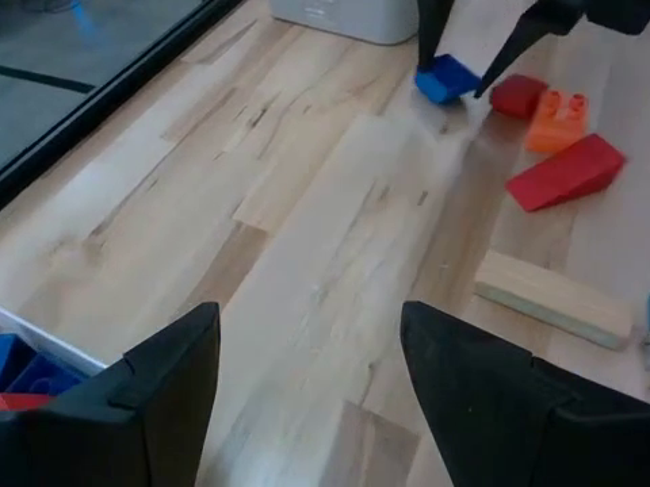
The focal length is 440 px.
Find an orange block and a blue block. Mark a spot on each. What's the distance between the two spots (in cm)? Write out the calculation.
Orange block: pixel (558, 126), depth: about 30.8 cm
Blue block: pixel (450, 80), depth: about 34.8 cm
Gap across the image: about 7.7 cm
Depth gap = 34.8 - 30.8 = 4.0 cm
Total distance = sqrt(gap across the image^2 + depth gap^2) = sqrt(7.7^2 + 4.0^2) = 8.7 cm
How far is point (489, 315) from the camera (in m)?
0.248
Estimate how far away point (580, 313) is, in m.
0.225
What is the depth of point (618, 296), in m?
0.244
